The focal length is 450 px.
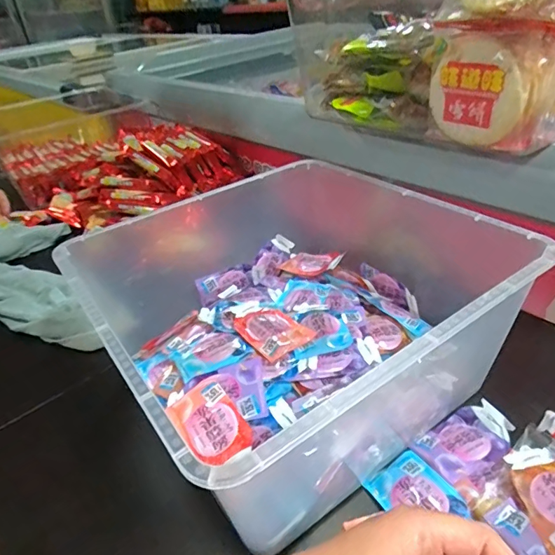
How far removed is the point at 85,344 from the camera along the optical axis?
49.6 centimetres

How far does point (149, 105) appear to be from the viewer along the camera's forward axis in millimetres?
924

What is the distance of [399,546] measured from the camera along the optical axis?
211mm

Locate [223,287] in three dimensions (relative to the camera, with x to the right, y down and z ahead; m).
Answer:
(-0.059, 0.011, 0.493)

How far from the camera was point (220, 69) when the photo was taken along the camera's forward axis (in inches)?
52.28

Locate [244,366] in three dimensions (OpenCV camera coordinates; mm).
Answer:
(-26, 71, 360)

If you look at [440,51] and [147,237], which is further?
[147,237]

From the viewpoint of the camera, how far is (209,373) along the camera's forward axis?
1.196ft

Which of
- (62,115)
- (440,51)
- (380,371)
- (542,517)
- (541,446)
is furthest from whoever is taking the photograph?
(62,115)

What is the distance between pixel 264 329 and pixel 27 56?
248.4 cm

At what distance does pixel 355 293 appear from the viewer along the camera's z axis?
46.2cm

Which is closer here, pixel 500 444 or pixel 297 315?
pixel 500 444

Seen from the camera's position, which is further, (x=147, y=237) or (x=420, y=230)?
(x=147, y=237)

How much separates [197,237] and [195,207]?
7.9 cm

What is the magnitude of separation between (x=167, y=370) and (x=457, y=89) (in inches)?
13.38

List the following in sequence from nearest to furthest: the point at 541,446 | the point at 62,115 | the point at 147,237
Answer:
the point at 541,446
the point at 147,237
the point at 62,115

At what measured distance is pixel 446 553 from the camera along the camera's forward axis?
0.219 m

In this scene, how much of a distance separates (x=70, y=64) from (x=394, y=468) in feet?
6.128

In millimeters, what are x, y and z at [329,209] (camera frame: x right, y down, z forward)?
(66, -87, 576)

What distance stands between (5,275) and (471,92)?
61.9 cm

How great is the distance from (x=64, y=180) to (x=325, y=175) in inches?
23.14

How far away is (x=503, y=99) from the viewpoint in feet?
1.147

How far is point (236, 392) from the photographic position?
343 millimetres
